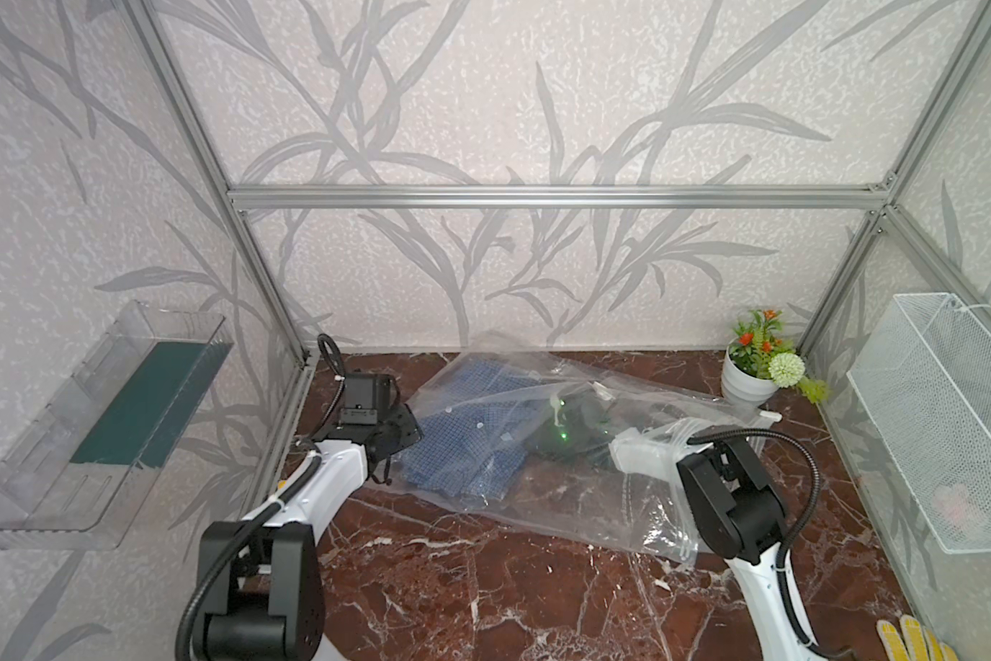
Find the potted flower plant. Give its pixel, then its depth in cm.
(758, 363), 103.1 cm
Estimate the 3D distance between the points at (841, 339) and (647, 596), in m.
0.714
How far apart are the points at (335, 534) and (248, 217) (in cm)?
61.2
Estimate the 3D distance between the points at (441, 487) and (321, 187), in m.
0.584
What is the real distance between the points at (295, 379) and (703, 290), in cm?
94.9
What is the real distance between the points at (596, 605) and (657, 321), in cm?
64.8
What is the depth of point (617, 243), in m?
1.060
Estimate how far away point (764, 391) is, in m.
1.072
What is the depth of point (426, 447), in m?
1.013
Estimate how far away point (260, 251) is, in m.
1.040
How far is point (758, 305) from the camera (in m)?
1.188
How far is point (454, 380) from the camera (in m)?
1.130
